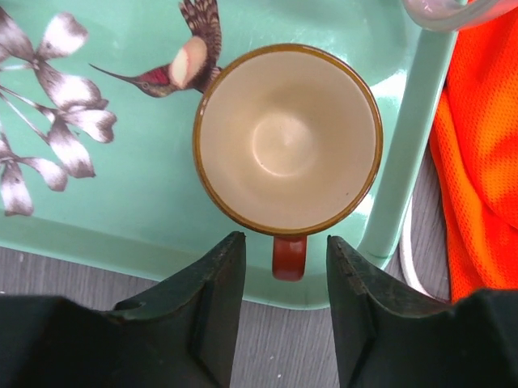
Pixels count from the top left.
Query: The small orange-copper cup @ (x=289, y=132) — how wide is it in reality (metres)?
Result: 0.063 m
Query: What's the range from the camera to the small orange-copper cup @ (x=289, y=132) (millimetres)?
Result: 127 mm
